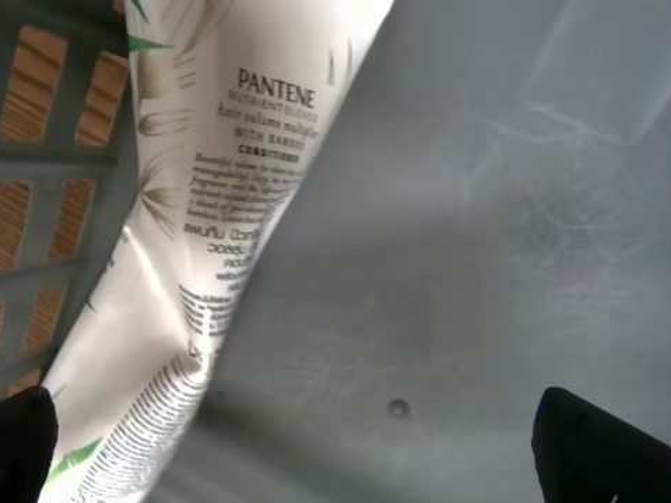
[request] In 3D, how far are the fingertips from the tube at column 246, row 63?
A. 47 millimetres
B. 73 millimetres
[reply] B. 73 millimetres
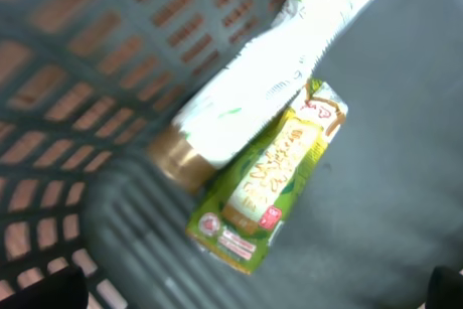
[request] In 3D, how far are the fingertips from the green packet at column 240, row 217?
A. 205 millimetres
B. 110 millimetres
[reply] B. 110 millimetres
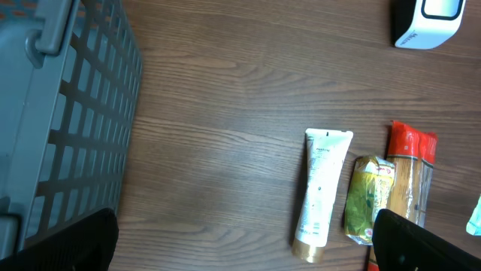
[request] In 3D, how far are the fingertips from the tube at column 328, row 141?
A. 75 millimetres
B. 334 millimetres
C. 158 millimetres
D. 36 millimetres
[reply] B. 334 millimetres
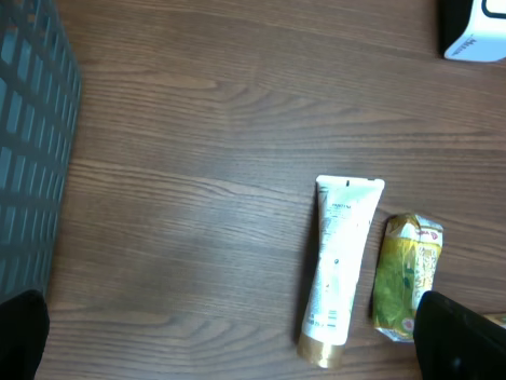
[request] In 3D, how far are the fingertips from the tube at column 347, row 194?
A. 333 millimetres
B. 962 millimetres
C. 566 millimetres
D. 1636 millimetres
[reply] A. 333 millimetres
